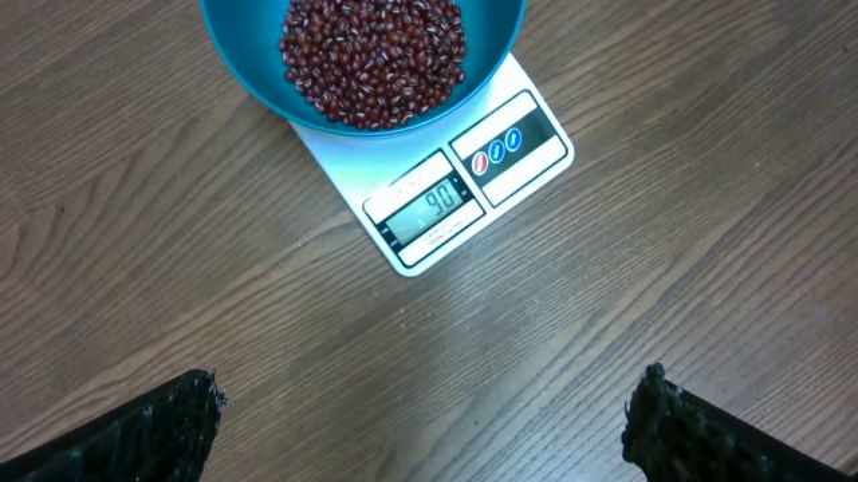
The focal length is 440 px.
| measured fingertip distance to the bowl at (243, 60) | 0.216 metres |
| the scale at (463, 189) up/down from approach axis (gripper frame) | down by 0.028 metres |
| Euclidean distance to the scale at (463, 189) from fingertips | 0.219 metres |
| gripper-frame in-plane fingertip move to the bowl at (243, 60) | left by 0.101 metres; up by 0.057 metres |
